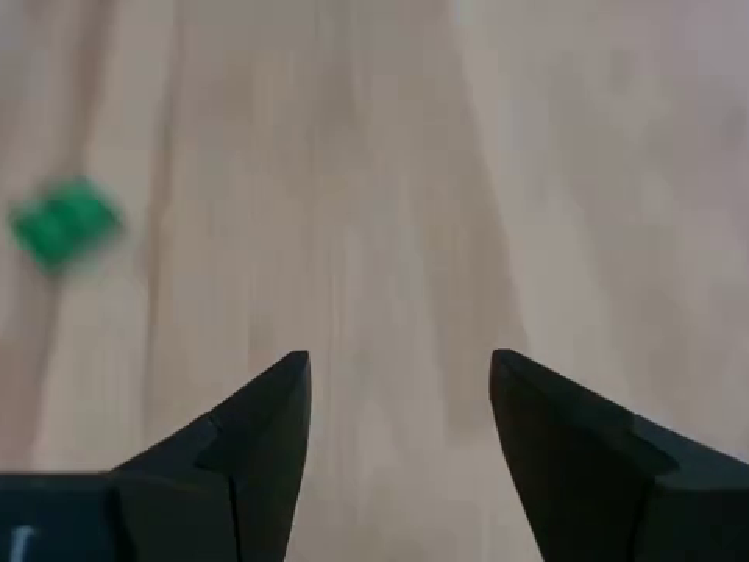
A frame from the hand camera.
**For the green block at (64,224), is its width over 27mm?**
Yes

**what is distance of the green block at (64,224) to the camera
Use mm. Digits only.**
241

